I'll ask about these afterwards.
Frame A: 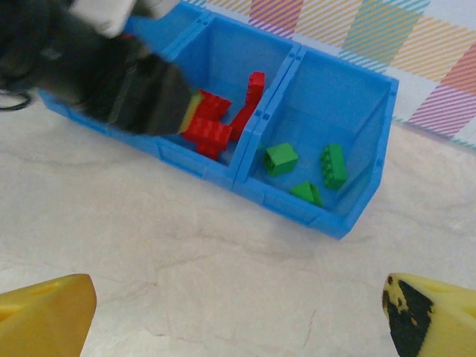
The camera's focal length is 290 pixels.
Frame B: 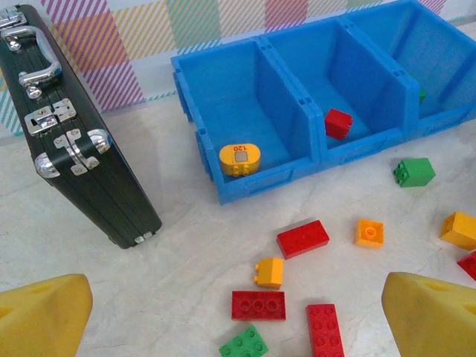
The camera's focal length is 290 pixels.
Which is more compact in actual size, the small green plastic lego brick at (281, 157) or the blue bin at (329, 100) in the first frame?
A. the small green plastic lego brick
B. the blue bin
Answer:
A
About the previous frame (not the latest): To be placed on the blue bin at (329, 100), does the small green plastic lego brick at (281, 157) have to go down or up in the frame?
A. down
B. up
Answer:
B
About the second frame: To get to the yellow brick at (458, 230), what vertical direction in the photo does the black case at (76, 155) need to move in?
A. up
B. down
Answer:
B
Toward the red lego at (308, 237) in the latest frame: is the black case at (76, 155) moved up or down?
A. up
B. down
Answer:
B
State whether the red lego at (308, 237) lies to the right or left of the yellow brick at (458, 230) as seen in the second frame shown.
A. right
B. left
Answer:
B
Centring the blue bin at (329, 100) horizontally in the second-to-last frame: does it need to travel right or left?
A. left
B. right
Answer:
A
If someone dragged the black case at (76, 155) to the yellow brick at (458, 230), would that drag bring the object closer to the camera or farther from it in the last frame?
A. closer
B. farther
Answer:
B
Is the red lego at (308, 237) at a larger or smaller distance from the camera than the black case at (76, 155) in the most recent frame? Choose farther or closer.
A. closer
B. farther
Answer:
B
